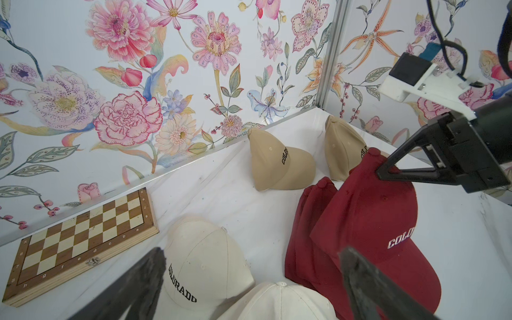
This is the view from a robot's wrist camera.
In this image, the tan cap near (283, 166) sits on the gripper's right.
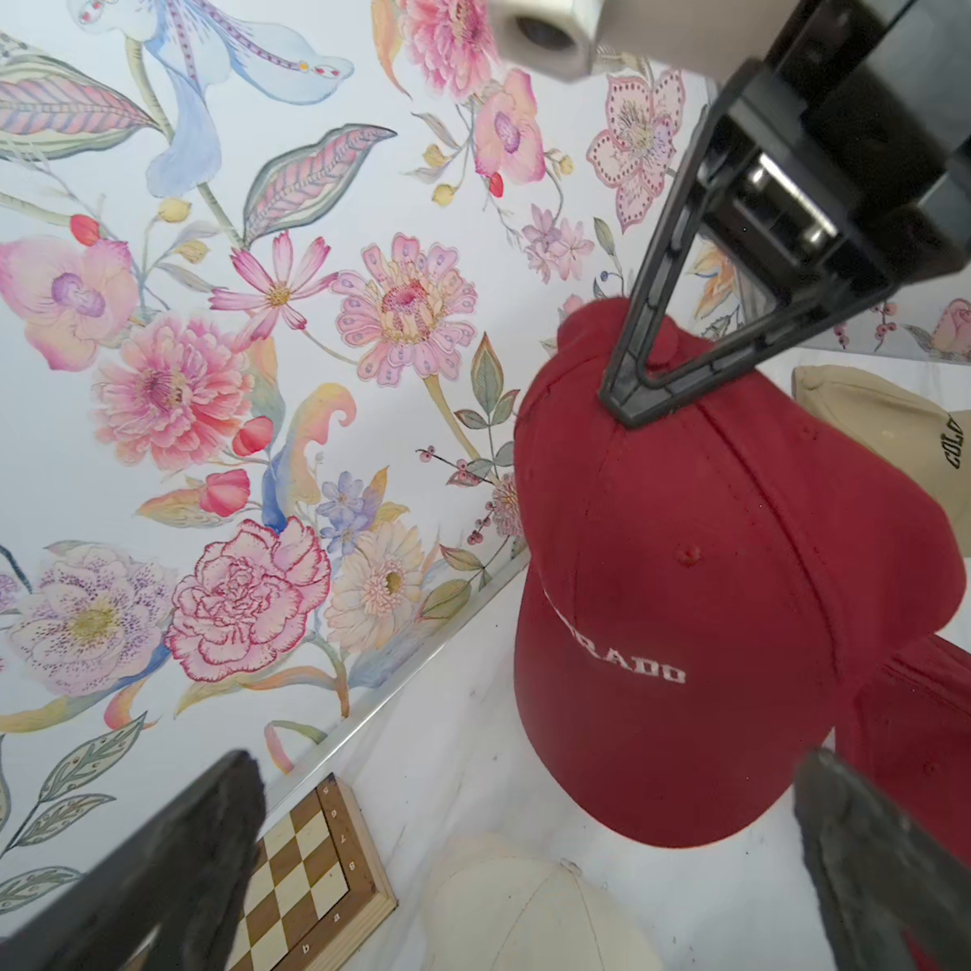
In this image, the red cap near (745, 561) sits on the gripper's right.
